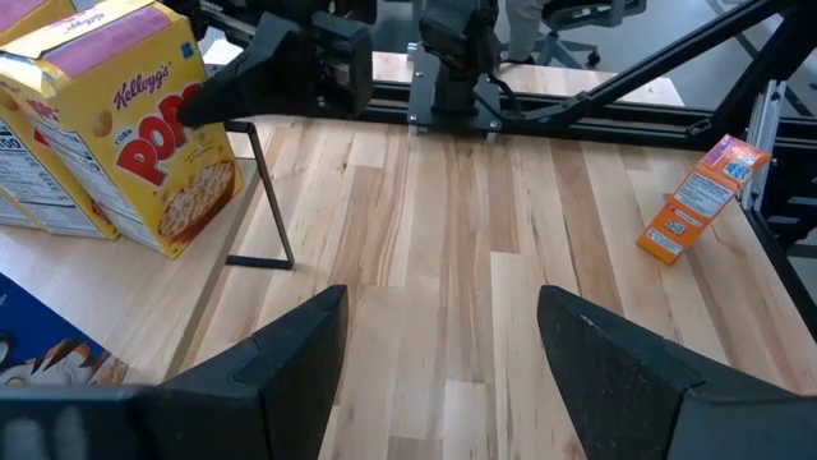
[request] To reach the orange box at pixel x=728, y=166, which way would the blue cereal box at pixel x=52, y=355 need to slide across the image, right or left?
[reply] Right.
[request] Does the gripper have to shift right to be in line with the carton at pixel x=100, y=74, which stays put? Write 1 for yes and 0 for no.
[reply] 0
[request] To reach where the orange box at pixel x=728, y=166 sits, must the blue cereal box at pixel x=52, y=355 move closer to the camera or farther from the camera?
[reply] Farther.
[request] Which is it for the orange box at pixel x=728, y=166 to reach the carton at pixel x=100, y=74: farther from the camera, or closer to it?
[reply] Closer.
